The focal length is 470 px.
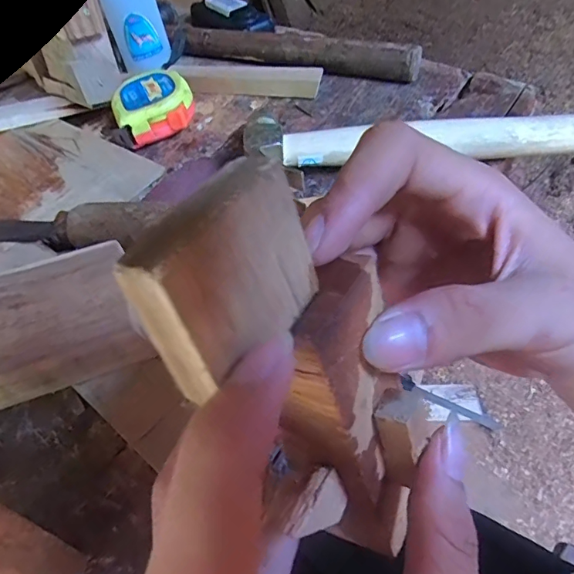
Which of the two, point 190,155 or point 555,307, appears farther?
point 190,155

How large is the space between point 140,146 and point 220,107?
0.288 feet

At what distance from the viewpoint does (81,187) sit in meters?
0.35

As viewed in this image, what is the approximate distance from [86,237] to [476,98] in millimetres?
338

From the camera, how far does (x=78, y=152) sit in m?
0.39

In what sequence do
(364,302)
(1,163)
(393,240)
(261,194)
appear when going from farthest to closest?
(1,163) → (393,240) → (364,302) → (261,194)

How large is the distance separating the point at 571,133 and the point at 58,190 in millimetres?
377

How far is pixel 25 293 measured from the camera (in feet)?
0.74

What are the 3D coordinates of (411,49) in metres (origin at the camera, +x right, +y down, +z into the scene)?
(0.110, -0.210, 0.419)

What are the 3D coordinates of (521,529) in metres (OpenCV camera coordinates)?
(0.509, 0.527, 1.029)

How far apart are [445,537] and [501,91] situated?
15.79 inches

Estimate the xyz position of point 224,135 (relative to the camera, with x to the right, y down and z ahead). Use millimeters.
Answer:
(-55, -132, 413)

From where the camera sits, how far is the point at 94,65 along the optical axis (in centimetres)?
40.3

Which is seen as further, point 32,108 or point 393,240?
point 32,108

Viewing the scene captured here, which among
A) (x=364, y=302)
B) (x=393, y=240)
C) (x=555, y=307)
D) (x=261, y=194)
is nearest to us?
(x=261, y=194)

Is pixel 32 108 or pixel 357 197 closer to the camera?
pixel 357 197

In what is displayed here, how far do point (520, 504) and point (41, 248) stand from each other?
1126 millimetres

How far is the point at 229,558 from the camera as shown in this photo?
72mm

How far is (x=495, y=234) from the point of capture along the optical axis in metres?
0.16

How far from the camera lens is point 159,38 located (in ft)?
1.54

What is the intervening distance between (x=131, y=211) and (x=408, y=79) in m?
0.29

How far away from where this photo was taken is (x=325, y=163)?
344 millimetres

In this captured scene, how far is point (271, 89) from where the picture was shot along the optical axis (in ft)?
1.45
